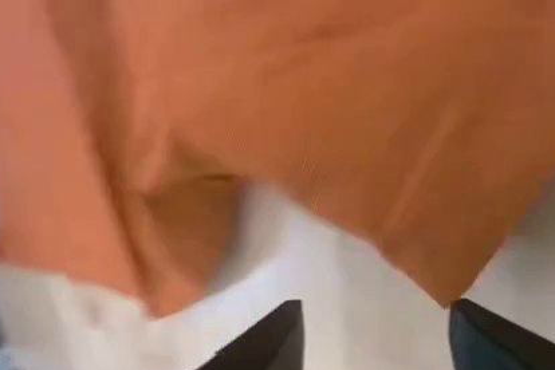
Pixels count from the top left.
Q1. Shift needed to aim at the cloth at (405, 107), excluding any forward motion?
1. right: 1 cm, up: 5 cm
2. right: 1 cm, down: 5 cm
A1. 1. right: 1 cm, up: 5 cm

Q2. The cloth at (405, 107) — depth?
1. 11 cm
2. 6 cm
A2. 1. 11 cm

